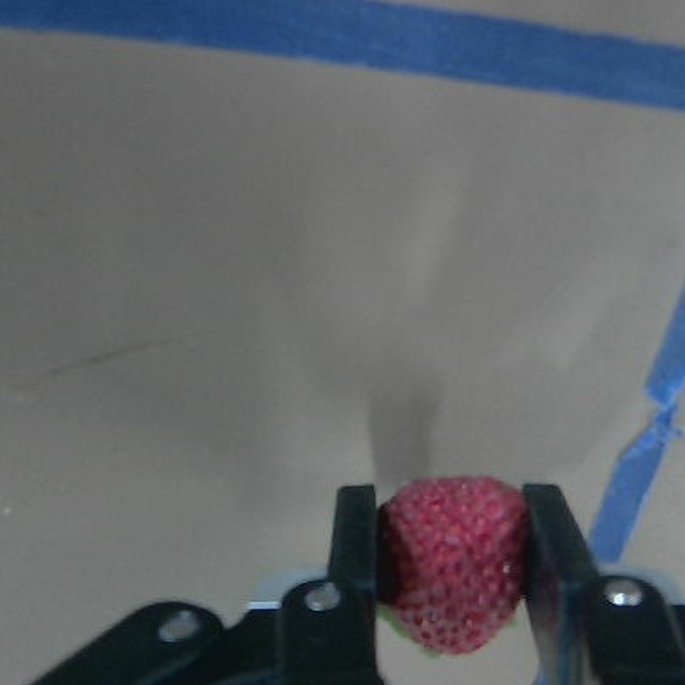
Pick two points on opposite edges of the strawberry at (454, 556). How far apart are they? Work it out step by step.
Real size: about 3.0 cm
Edges: (454, 478), (454, 652)
Size in pixels = 652 - 478 = 174 px
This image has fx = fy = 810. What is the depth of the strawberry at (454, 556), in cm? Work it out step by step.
Depth = focal length * real size / size in pixels = 810 * 3.0 / 174 = 14.0 cm
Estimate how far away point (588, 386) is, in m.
0.161
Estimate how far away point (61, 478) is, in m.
0.163
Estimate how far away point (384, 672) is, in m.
0.203
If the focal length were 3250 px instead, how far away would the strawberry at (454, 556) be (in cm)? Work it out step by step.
Depth = focal length * real size / size in pixels = 3250 * 3.0 / 174 = 56.0 cm
